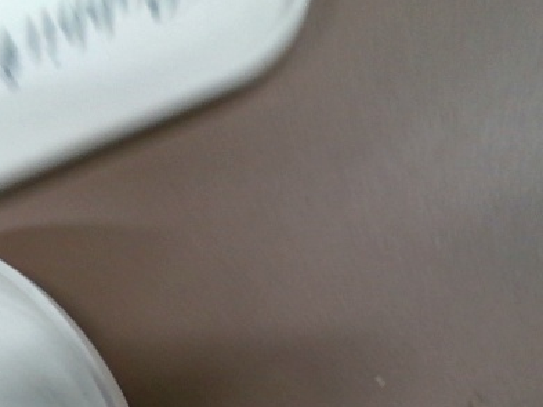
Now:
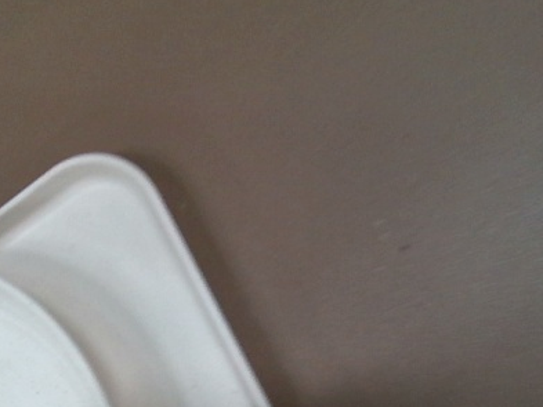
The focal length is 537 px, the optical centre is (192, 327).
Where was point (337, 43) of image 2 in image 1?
out of view
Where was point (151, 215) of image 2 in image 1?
out of view
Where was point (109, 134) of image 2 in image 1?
out of view
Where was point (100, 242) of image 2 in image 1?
out of view
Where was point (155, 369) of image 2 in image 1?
out of view
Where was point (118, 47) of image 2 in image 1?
out of view
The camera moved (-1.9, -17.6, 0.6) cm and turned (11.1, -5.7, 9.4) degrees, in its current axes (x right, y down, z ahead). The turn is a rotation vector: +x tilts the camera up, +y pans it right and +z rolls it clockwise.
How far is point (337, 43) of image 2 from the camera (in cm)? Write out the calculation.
In image 1: out of view, so can't triangulate
Estimated depth: about 19.4 cm
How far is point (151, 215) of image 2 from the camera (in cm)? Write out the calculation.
In image 1: out of view, so can't triangulate
Estimated depth: about 21.6 cm
